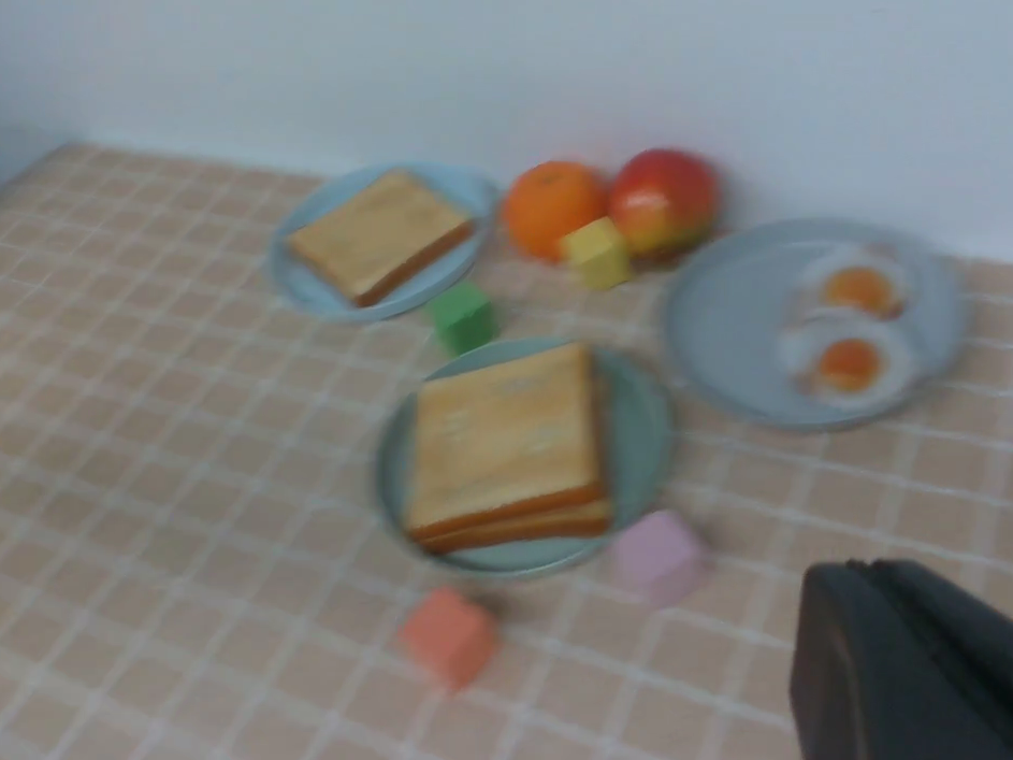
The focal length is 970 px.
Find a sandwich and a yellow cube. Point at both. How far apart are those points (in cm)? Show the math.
Sandwich: pixel (393, 229), depth ≈ 77.7 cm
Yellow cube: pixel (593, 245), depth ≈ 69.7 cm
Offset in the image plane ≈ 15.2 cm
Depth offset = 77.7 - 69.7 = 8.0 cm
Total distance = sqrt(offset in the image plane^2 + depth offset^2) = sqrt(15.2^2 + 8.0^2) = 17.2 cm
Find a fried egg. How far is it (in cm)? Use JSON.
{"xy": [847, 355], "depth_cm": 61.0}
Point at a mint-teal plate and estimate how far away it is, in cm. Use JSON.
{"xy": [636, 412], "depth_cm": 62.1}
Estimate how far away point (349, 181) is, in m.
0.856
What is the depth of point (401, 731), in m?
0.522
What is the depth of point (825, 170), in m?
0.668
